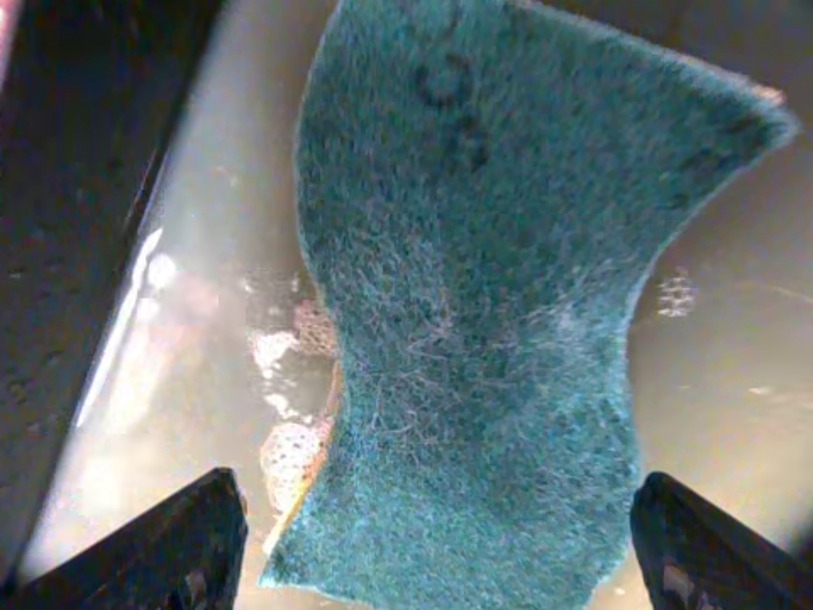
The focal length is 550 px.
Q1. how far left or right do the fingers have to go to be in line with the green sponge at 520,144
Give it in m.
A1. 0.016 m right

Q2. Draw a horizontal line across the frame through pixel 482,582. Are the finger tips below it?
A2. no

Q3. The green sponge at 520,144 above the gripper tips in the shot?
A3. yes

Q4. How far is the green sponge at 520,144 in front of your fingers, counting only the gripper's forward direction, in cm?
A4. 3.4 cm

